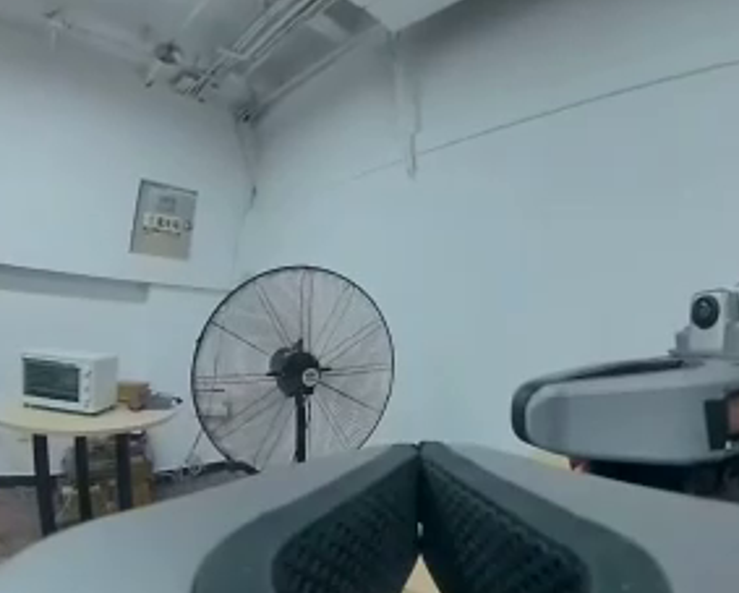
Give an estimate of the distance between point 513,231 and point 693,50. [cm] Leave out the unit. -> 110
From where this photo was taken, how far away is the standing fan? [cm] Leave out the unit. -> 148
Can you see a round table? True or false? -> True.
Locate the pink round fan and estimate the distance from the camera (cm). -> Can't see any pink round fan.
